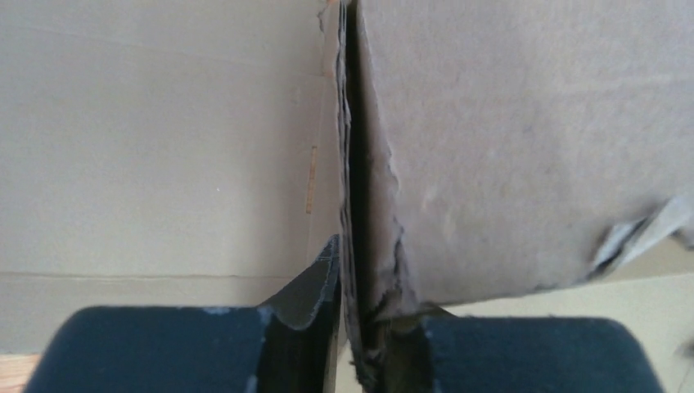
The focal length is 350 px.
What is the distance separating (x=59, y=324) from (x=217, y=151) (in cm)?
18.5

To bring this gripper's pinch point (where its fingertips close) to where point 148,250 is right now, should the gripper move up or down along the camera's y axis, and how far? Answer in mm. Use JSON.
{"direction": "down", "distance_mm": 24}

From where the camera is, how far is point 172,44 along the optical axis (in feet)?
0.892

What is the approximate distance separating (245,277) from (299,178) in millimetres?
98

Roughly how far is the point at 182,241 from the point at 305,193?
110 mm

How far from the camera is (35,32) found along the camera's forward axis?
9.82 inches

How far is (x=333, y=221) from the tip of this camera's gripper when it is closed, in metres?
0.174

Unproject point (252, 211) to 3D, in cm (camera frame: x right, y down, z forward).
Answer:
(-8.7, 1.0, 30.4)

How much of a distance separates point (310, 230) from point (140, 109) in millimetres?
167

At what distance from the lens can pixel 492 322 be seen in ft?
0.110

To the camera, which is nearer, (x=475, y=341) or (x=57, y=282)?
(x=475, y=341)

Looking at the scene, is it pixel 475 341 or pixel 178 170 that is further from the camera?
pixel 178 170

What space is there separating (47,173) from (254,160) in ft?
0.498

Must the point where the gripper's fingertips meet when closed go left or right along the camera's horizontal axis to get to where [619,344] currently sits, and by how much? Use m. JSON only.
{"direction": "right", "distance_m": 0.025}

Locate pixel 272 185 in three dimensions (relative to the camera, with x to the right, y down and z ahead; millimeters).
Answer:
(-69, -13, 305)

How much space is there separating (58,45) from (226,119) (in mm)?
124

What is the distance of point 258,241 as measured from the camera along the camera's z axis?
1.012ft

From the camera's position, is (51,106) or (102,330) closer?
(102,330)

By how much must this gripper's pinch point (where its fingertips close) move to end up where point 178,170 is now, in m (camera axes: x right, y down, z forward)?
(-0.140, -0.041, 0.136)

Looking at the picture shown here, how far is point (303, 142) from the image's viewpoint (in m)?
0.308

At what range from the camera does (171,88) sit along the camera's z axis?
0.276 metres

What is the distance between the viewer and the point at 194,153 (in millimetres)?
286

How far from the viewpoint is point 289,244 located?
0.315 metres

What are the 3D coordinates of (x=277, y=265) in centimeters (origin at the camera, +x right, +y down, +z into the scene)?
(-6.7, 5.8, 31.5)

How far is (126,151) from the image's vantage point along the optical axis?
0.899ft
